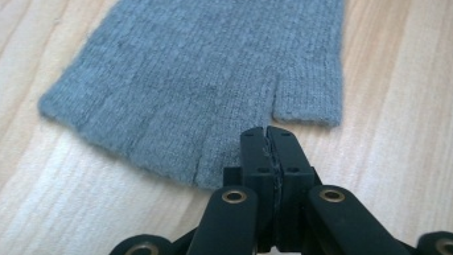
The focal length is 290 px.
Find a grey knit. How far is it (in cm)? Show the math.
Location: (190, 66)
Edges: (46, 93), (341, 93)
Size in the image = 341 - 46 = 295 px
Actual size ≈ 12.6 cm
Distance from the camera = focal length × actual size / size in the image = 290 × 12.6 / 295 = 12.4 cm
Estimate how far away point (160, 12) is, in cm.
13.6
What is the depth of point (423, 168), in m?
0.123
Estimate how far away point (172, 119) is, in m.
0.119
